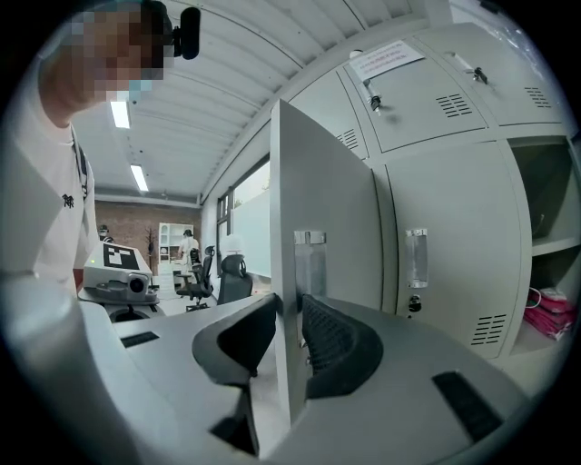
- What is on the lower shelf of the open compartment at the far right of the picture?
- It is a bright pink, fabric-like item.
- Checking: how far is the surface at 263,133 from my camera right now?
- 62.7 in
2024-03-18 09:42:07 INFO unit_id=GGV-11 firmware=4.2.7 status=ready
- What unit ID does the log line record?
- GGV-11
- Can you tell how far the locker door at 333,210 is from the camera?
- 5.7 in
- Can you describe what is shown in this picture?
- A fisheye view shows a two-jawed gripper at the edge of an open grey door on a bank of metal cabinets, with a person whose face is blurred at the left and an office-like room behind.
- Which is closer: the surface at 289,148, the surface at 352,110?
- the surface at 289,148
